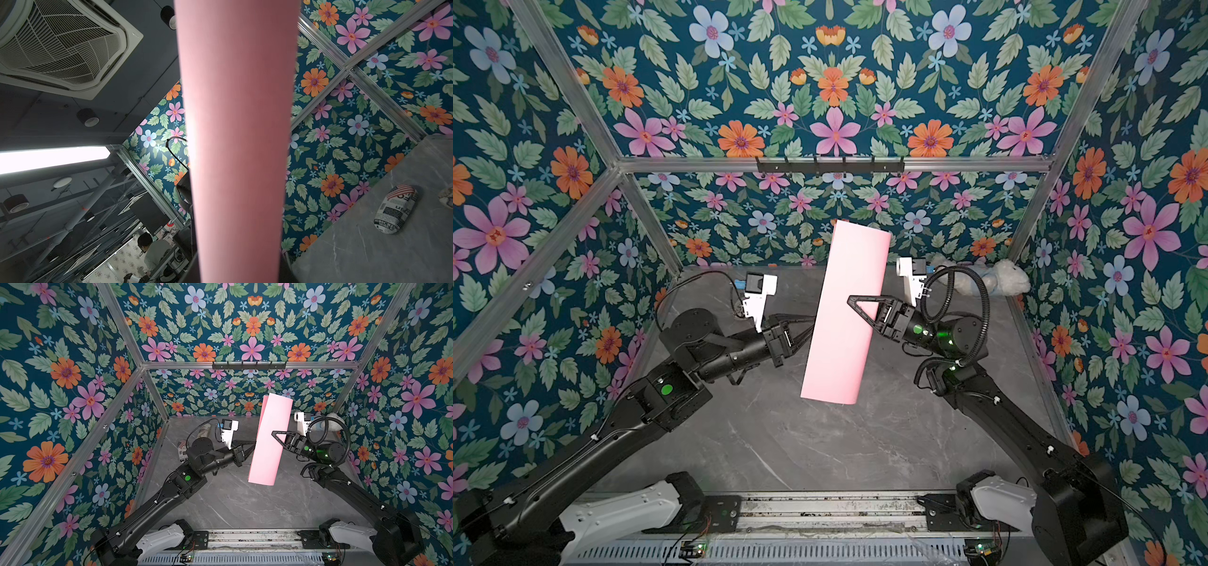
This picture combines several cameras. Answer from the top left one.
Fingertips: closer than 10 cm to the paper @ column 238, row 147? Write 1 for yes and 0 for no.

1

